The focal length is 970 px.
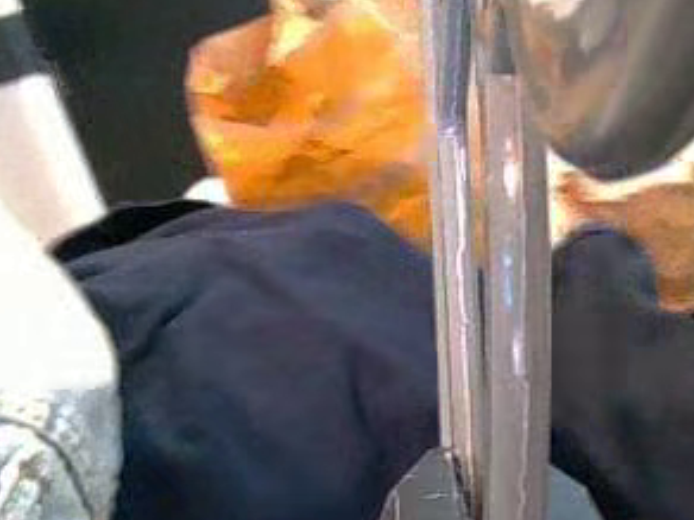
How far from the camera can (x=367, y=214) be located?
1.482 ft

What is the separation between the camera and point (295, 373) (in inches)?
14.12

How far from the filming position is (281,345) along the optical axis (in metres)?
0.370

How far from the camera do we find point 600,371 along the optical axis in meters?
0.287

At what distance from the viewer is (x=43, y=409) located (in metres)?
0.239

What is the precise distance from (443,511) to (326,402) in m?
0.267

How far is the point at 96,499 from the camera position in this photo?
24.6 cm

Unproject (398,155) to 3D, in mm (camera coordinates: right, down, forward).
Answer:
(31, -61, 581)

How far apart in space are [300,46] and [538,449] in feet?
1.668

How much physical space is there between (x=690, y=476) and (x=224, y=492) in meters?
0.145

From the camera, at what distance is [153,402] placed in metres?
0.342

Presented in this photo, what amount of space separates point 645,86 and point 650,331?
24.2cm

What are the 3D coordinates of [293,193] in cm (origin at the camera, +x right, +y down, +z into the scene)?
(-3.1, -3.9, 58.1)

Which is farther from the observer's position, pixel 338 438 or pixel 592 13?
pixel 338 438

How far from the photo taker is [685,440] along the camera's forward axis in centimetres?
25.3

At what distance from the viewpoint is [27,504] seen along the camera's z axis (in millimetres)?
216

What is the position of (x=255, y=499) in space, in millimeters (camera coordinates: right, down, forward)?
(-29, 78, 312)

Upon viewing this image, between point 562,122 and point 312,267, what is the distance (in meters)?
0.357
